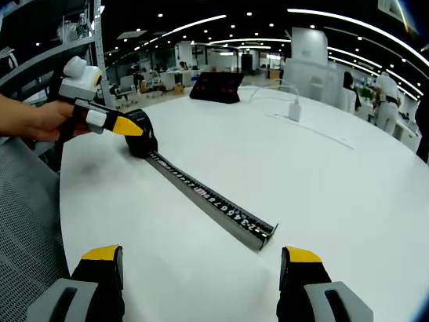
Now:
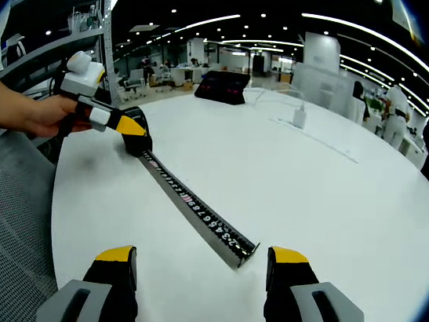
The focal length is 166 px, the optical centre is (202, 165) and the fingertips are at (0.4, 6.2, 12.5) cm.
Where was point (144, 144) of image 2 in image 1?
[149, 145]
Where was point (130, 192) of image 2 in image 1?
[138, 193]
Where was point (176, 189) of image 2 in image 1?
[189, 185]
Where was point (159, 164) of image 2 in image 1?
[168, 163]
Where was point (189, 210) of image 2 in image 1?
[205, 203]
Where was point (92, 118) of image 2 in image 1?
[89, 120]
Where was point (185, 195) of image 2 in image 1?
[199, 189]
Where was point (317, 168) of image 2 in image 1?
[317, 157]
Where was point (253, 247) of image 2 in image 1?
[272, 229]
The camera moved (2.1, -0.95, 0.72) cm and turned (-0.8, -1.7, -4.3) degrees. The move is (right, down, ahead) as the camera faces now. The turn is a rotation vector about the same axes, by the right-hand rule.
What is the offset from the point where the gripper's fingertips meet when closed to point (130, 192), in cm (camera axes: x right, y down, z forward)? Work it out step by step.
Match in image 1: (138, 193)
Lens distortion: too large to triangulate
Depth ≈ 22.3 cm
Right of the camera ≈ -10.4 cm
Down from the camera ≈ 3.8 cm
From the fingertips = (right, down, depth) − fingertips = (-10.4, 3.8, 22.3) − (0.4, 6.2, 12.5) = (-10.8, -2.4, 9.8) cm
Is that point where the fingertips would close? no
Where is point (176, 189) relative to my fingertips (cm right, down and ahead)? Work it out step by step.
Match in image 1: (189, 185)
Lens distortion: small
Without the rotation = (189, 185) rotated by (0.8, 1.7, 4.3) degrees = (193, 182)
Parallax in x = 193 − 176 = 17 px
Pixels from centre = 193 − 202 = -9 px
Depth = (focal length × move right − pixels from centre × move ahead) / parallax = (166 × 2.1 − (-9) × 0.72) / 17 = (348.6 − (-6.48)) / 17 = 355.08 / 17 = 20.9 cm
Right of the camera = (x − centre x) × depth / focal length = (176 − 202) × 20.9 / 166 = -3.3 cm
Down from the camera = (y − centre y) × depth / focal length = (189 − 165) × 20.9 / 166 = 3.0 cm
From the fingertips = (right, down, depth) − fingertips = (-3.3, 3.0, 20.9) − (0.4, 6.2, 12.5) = (-3.7, -3.2, 8.4) cm
Is that point where the fingertips would close? no
